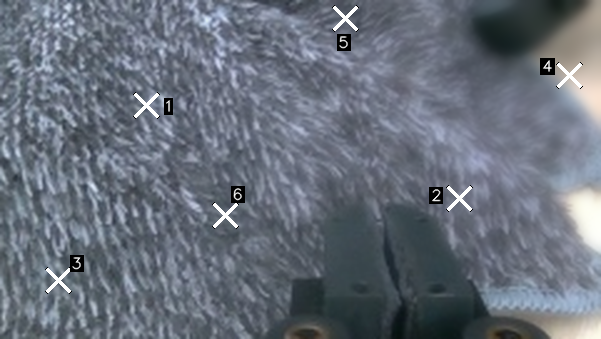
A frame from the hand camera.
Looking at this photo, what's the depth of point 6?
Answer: 99 millimeters
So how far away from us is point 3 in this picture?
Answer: 91 millimeters
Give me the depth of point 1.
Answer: 111 millimeters
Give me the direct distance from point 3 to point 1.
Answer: 38 millimeters
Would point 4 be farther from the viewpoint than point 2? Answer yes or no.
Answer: Yes
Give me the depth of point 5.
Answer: 148 millimeters
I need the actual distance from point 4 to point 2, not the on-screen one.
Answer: 77 millimeters
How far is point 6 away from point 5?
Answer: 73 millimeters
